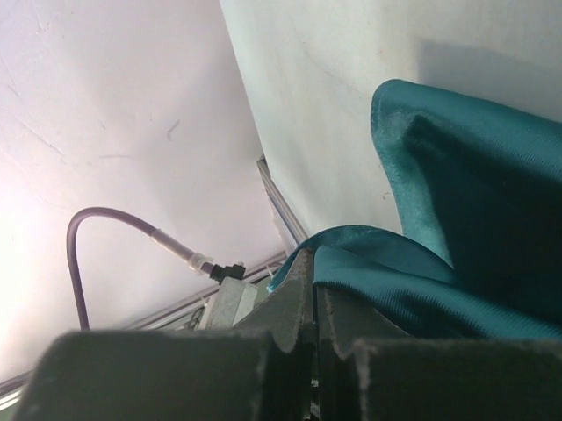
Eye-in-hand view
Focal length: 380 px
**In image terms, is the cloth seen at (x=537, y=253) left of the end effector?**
no

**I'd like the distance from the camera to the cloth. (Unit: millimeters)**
The cloth lies at roughly 121 millimeters from the camera.

